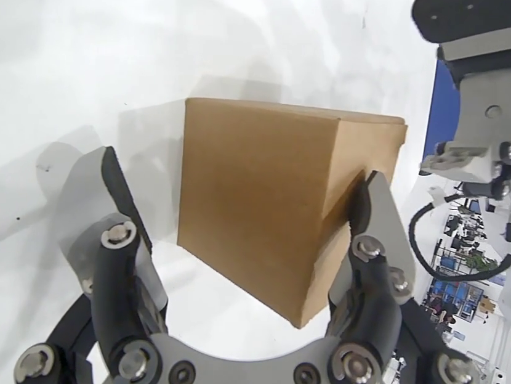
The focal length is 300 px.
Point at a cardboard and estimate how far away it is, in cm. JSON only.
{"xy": [269, 177], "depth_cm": 11.6}
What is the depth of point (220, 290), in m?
0.205
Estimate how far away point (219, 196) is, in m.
0.137
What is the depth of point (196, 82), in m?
0.147
